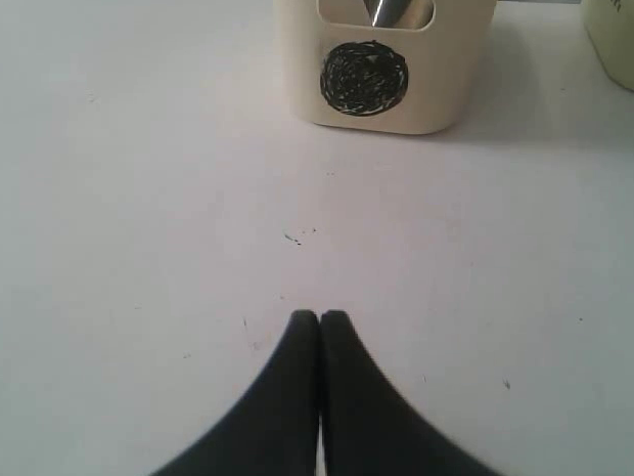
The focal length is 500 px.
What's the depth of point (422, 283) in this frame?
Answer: Point (422, 283) sits about 30.9 centimeters away.
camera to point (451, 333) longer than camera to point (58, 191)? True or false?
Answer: false
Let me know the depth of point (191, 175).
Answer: It's 38.1 centimeters away.
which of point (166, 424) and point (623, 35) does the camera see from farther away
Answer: That would be point (623, 35).
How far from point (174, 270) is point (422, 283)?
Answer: approx 15.3 centimeters
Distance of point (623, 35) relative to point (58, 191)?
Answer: My estimate is 50.6 centimeters.
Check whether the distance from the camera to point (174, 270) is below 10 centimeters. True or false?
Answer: false
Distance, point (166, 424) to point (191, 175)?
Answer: That's roughly 19.4 centimeters.
